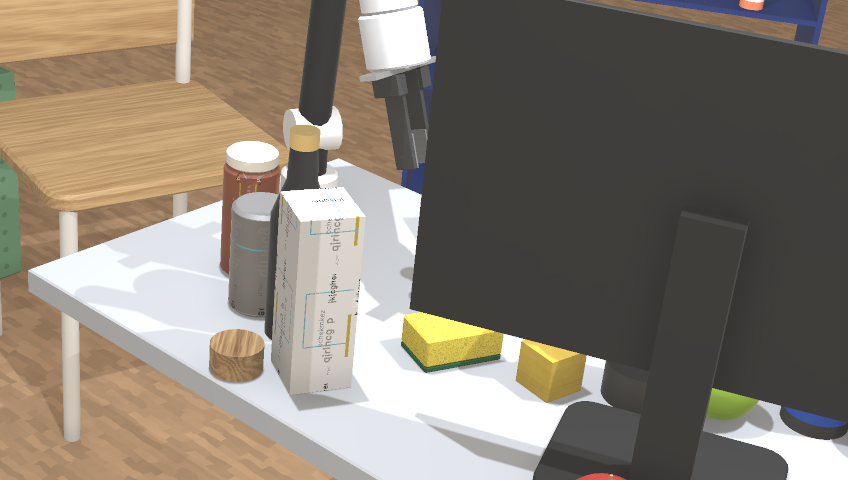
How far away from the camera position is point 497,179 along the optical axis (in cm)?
125.0

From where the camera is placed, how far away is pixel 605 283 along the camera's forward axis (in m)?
1.255

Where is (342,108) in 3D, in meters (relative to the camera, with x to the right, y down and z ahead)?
(-0.224, -0.362, 3.872)

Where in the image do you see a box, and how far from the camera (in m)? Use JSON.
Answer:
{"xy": [316, 289], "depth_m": 1.340}

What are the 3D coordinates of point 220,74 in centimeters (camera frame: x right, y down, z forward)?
(-58.1, -47.2, 401.6)

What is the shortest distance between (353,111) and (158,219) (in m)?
0.864

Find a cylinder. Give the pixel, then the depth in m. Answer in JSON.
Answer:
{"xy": [236, 355], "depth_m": 1.387}

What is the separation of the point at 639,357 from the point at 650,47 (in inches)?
11.40

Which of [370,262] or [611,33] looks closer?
[611,33]

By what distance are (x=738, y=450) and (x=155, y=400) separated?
140.2 centimetres

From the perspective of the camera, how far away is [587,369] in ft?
4.868

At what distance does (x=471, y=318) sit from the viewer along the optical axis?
1.317 m

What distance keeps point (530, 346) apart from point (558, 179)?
249mm

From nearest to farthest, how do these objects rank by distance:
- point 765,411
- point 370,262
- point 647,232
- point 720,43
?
point 720,43, point 647,232, point 765,411, point 370,262

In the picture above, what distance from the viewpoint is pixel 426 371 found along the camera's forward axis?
1.445 meters

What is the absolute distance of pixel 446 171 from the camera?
49.78 inches

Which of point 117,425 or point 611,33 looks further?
point 117,425

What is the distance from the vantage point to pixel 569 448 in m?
1.332

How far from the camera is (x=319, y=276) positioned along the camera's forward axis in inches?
52.53
